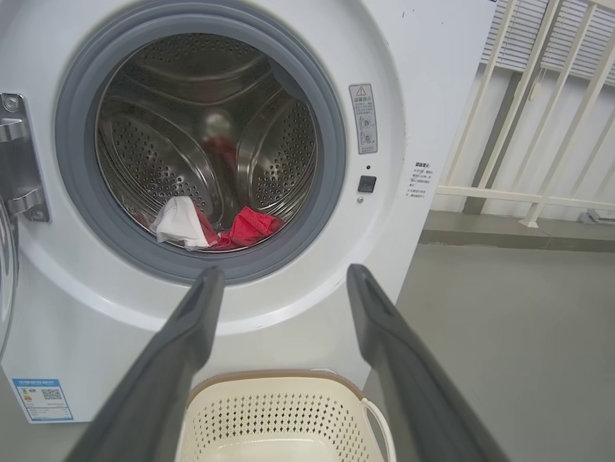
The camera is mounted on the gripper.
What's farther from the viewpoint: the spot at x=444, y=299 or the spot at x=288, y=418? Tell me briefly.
Farther: the spot at x=444, y=299

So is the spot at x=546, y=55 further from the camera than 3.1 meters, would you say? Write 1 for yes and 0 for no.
0

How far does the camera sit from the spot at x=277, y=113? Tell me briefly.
It's 0.689 meters away.

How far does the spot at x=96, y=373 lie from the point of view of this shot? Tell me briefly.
About 0.449 meters from the camera.

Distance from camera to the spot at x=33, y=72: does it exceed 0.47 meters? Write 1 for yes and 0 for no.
0

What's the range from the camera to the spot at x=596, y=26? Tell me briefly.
Roughly 1.253 meters.

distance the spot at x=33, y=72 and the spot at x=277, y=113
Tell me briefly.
~0.459 meters

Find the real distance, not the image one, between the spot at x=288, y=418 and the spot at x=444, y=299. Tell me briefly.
I get 0.770 meters.

